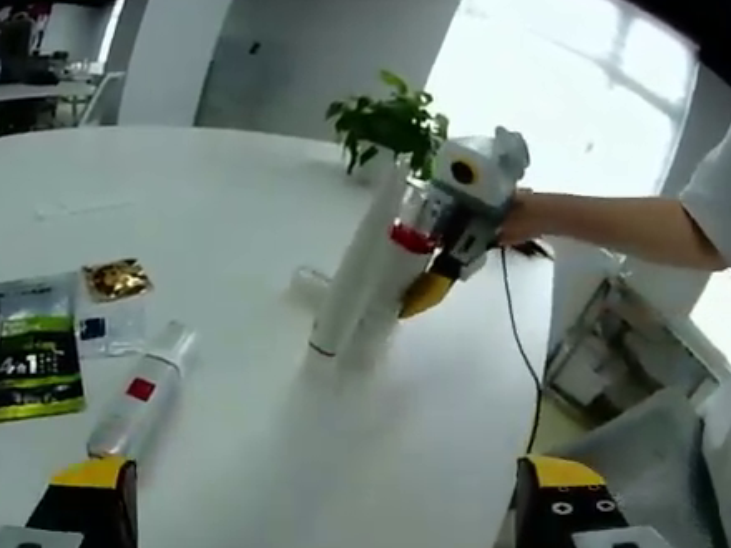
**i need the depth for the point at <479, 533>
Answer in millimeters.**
196 millimeters

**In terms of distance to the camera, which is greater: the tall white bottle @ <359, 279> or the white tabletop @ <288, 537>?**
the tall white bottle

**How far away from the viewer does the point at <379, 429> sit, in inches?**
10.1 inches

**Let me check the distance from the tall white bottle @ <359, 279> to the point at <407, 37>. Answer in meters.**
2.695 meters

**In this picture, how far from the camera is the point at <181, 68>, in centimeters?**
218.9 centimeters

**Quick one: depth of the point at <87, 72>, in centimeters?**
310.6 centimeters

